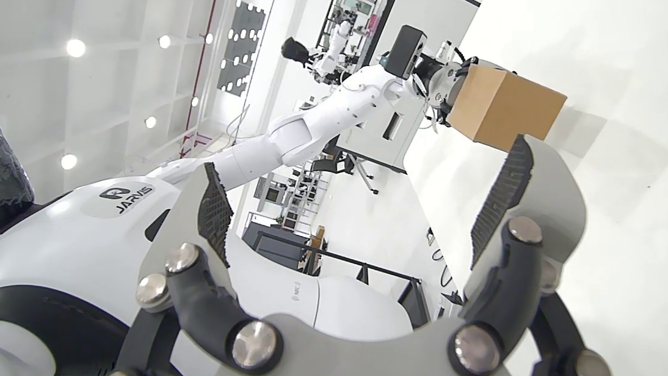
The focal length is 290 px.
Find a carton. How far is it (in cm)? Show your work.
Pixel: (505, 107)
Opposite edges: (459, 92), (549, 131)
Size in pixels = sqrt((549 - 459)**2 + (131 - 92)**2) = 98 px
True size ~ 11.5 cm
Distance from the camera = focal length * true size / size in pixels = 290 * 11.5 / 98 = 34.0 cm
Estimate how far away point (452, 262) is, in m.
0.516
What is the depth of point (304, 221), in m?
5.600
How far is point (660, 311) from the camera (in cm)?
21.6
